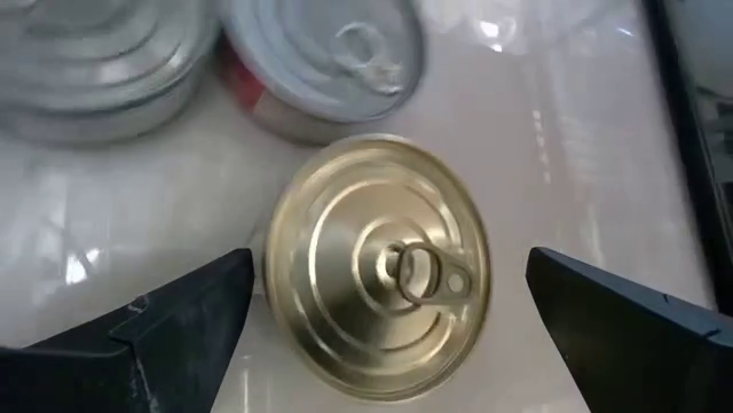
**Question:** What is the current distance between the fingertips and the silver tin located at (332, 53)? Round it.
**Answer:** Estimated at 9 centimetres.

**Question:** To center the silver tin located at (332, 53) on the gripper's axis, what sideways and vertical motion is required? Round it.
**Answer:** It's 2 centimetres left and 6 centimetres up in the gripper's frame.

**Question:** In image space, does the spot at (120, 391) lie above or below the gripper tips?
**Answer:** In the photo, the spot at (120, 391) is below the gripper tips.

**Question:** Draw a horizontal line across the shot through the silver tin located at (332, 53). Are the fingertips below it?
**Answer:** Yes.

